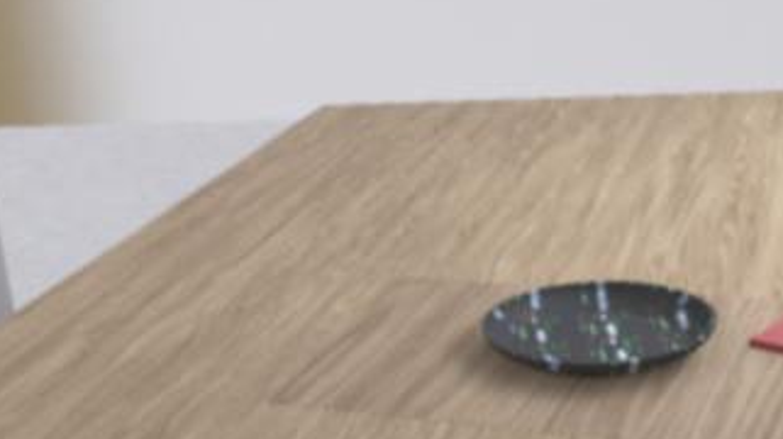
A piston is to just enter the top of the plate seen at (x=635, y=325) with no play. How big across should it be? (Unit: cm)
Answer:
18.2 centimeters
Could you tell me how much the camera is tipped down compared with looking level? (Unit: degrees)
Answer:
16°
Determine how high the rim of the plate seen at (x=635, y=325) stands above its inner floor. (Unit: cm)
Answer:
2.1 centimeters
